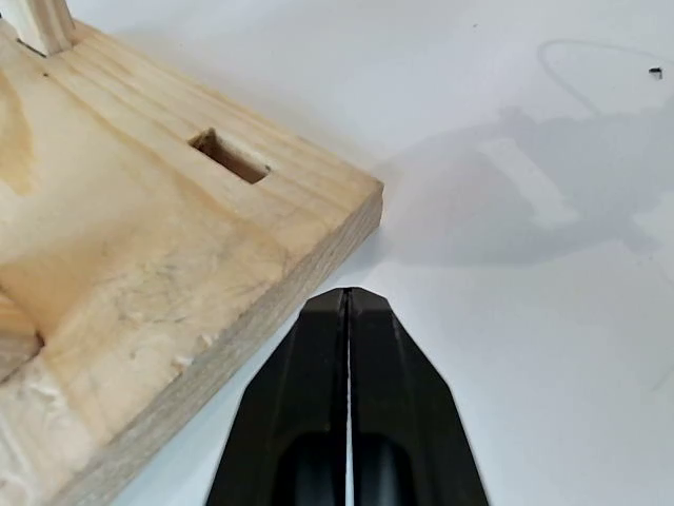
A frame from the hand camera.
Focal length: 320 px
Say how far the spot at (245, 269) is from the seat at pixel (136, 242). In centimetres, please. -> approx. 4.0 cm
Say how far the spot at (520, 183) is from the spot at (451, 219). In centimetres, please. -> approx. 4.4 cm
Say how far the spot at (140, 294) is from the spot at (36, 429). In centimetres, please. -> approx. 4.2 cm
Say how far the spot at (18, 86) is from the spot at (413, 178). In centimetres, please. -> approx. 20.5 cm
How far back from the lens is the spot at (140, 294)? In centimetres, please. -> approx. 9.9 cm
